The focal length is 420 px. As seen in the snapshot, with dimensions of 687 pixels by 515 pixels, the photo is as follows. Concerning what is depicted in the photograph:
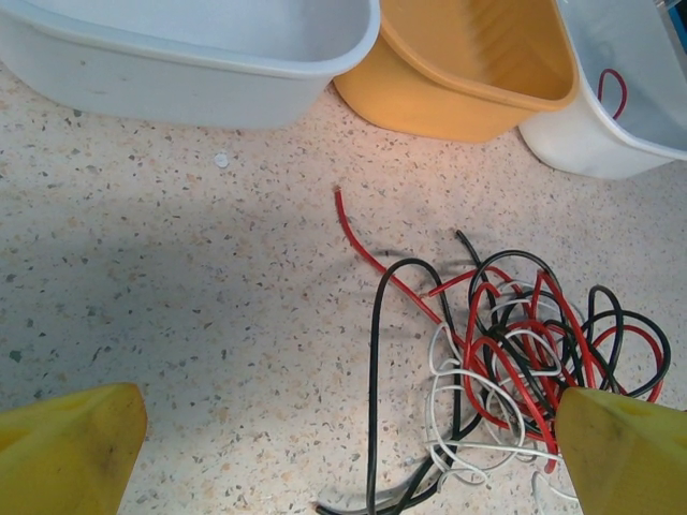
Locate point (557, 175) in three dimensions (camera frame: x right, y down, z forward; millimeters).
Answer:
(175, -67, 339)

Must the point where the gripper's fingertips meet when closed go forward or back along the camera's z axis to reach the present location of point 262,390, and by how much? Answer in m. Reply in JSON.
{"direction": "forward", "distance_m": 0.088}

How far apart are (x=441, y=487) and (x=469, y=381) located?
57 millimetres

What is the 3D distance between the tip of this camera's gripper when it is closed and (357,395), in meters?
0.113

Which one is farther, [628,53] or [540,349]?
[628,53]

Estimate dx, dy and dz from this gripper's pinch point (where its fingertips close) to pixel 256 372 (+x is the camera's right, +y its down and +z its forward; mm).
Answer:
(-40, 17, 90)

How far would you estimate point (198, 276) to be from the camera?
184mm

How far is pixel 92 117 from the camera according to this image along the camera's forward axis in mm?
184

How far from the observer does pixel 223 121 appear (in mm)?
194

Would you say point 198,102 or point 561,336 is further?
point 561,336

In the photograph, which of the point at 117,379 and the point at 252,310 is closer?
the point at 117,379

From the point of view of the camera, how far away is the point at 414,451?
20.5 cm

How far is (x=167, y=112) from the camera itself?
180mm

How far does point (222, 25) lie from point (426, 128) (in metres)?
0.129

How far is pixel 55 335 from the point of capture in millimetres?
154

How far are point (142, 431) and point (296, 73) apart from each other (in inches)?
5.09

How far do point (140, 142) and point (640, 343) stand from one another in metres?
0.368

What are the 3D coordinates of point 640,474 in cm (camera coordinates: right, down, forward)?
(4.9, 3.6, 6.8)

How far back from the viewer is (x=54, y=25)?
4.82 inches

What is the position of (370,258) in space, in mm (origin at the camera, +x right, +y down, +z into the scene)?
(15, 1, 225)

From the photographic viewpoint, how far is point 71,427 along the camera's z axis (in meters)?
0.071

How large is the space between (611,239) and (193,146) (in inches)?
13.07

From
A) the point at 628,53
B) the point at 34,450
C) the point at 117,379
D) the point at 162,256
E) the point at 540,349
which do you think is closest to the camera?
the point at 34,450

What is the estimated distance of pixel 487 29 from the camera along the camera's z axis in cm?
32.3

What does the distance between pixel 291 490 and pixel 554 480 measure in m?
0.161

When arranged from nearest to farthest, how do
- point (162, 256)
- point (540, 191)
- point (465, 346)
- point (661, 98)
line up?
point (162, 256) < point (465, 346) < point (540, 191) < point (661, 98)

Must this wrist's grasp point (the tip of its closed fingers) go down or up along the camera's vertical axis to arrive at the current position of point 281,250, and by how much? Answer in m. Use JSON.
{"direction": "up", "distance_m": 0.037}
